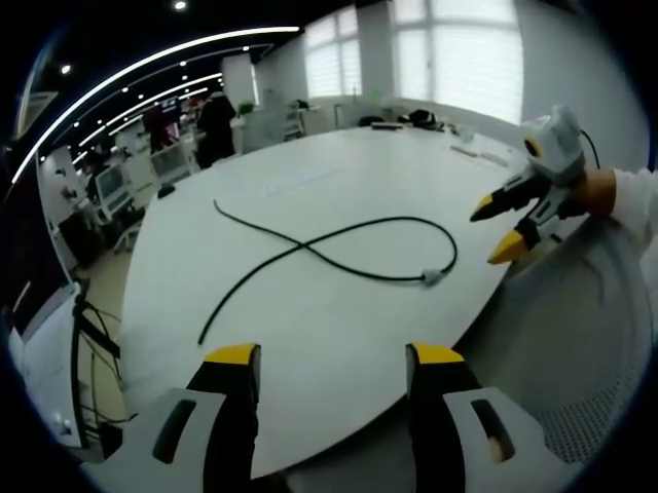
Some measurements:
**Question:** Could you estimate how far the surface at (304, 223) is from the camera? Use meters. Return JSON.
**Answer:** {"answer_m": 0.474}

**Question:** For this image, determine the depth of the surface at (381, 411). Use meters. Return JSON.
**Answer:** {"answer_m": 0.187}

**Question:** What distance separates the surface at (238, 227) from the camera? Use meters. Return JSON.
**Answer:** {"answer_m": 0.487}

**Question:** In terms of distance to the camera, which is greater: the surface at (188, 95) or the surface at (404, 240)? Return JSON.
**Answer:** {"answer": "surface at (188, 95)"}

**Question:** Let me know whether the surface at (200, 143) is farther from the camera than 0.9 meters. Return JSON.
**Answer:** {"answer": true}

**Question:** Depth of the surface at (271, 289) from the viewer? Use meters. Return JSON.
**Answer:** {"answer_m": 0.339}

